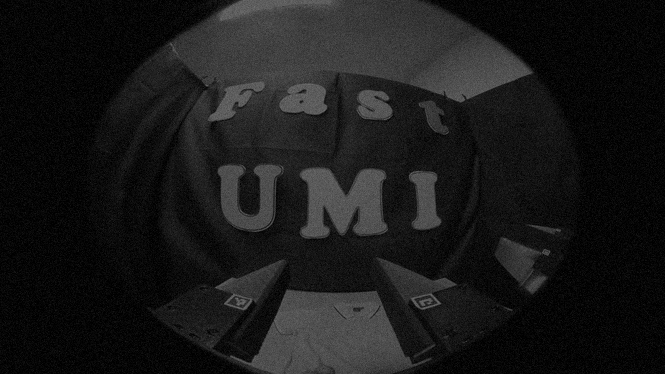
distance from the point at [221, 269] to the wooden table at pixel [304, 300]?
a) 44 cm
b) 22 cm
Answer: a
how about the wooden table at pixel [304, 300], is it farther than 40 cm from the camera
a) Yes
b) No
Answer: a
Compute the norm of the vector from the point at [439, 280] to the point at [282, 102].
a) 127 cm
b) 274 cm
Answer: a
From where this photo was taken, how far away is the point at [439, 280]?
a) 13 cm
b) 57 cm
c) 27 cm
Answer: b
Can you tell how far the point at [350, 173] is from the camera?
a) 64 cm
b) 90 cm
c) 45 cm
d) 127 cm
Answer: a
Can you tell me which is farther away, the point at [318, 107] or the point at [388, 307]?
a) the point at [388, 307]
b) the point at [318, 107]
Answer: b
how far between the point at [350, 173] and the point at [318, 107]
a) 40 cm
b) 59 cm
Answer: a
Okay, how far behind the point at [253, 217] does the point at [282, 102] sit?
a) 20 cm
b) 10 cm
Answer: b
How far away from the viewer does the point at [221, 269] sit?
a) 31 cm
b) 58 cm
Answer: b
